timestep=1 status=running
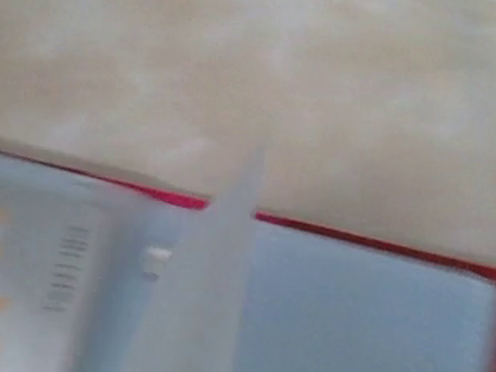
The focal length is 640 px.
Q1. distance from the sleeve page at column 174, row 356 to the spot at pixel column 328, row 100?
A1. approx 2.6 inches

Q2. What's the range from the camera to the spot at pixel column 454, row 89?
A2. 5.6 inches.

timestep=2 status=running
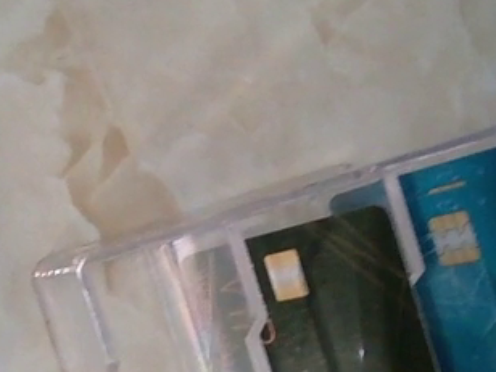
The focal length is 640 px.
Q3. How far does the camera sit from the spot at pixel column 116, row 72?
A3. That's 7.1 inches.

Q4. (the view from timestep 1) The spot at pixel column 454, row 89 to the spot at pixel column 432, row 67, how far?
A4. 0.3 inches or so.

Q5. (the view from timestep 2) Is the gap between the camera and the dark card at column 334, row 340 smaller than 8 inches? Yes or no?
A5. yes

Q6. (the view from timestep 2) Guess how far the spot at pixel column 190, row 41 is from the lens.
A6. 7.2 inches from the camera.

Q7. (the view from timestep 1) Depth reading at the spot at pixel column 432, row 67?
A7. The spot at pixel column 432, row 67 sits about 5.7 inches away.

